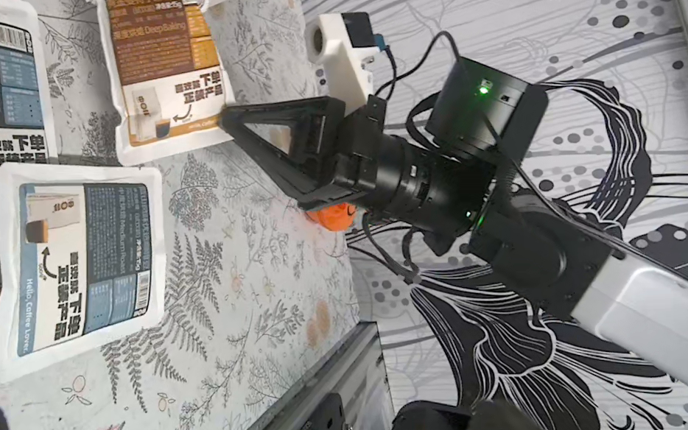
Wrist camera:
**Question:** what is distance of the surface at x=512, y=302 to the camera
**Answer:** 75.2 cm

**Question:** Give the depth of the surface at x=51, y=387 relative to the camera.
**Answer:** 24.5 cm

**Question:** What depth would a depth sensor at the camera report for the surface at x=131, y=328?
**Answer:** 30.0 cm

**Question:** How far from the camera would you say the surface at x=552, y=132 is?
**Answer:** 71.5 cm

